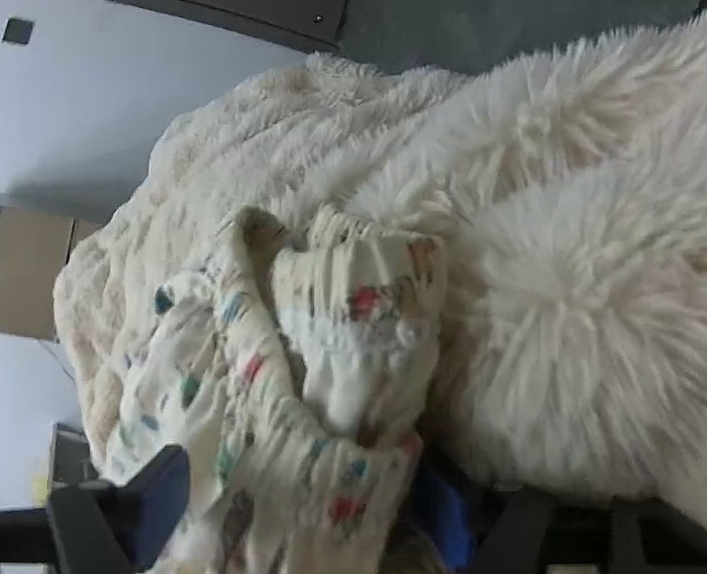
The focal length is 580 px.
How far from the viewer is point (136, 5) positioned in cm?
178.1

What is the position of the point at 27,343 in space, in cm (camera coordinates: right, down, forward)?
(-121.5, 19.8, 193.8)

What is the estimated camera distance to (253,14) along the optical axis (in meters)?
1.930

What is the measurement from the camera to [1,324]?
4.941ft

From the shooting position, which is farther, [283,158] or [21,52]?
[21,52]

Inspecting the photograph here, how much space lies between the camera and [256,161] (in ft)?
1.066

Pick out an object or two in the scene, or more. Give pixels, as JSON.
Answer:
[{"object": "gathered waistband", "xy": [341, 314]}]

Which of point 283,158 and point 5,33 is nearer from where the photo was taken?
point 283,158

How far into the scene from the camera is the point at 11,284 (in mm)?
1494

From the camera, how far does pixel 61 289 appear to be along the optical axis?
70.2 cm

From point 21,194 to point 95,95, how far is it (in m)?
0.438

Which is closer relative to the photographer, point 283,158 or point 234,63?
point 283,158

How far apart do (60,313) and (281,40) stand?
1.602 meters

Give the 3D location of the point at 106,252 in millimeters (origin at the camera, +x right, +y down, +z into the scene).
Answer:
(-292, -44, 651)

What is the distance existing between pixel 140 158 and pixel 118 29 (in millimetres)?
479

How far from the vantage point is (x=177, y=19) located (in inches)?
72.69

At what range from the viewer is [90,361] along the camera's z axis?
61.7 centimetres

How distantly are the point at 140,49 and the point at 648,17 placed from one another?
5.398 ft
